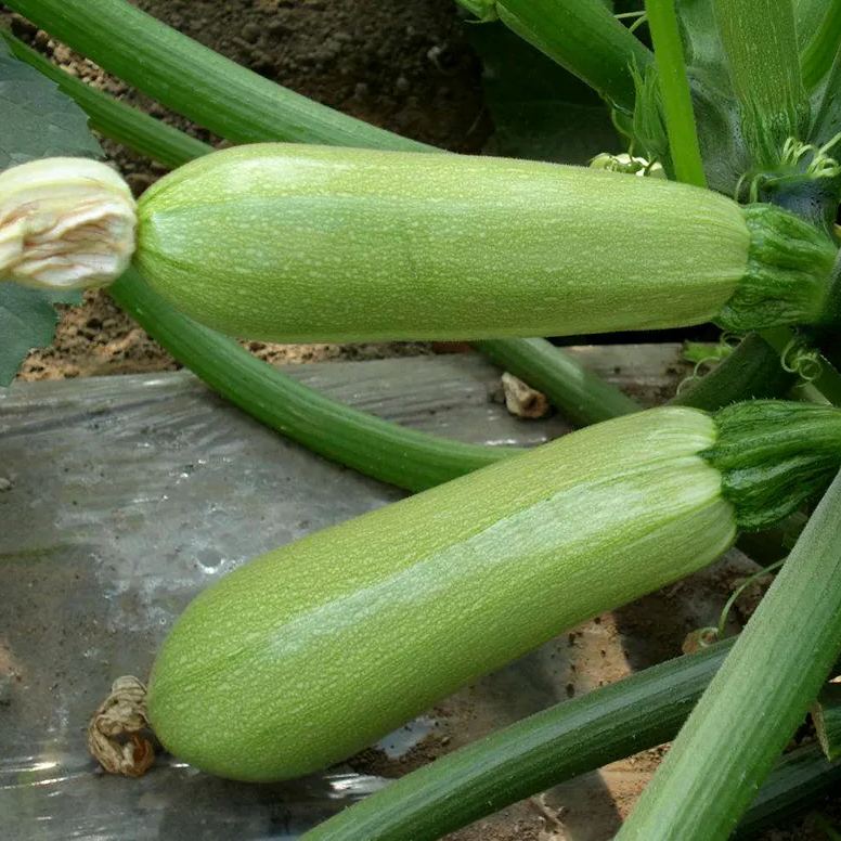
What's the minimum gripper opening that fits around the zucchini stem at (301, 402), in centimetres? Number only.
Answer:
2.0
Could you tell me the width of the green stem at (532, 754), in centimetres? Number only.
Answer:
2.1
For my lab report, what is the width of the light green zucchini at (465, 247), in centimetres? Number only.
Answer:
4.8
